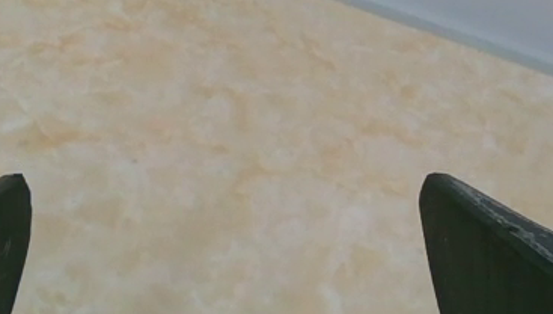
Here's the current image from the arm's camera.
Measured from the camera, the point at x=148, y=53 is 22 in away.
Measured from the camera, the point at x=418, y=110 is 23 in away.
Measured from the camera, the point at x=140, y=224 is 19 in away.
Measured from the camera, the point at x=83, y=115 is 20 in away.
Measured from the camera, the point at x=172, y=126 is 21 in away.
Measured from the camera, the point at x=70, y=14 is 22 in away.
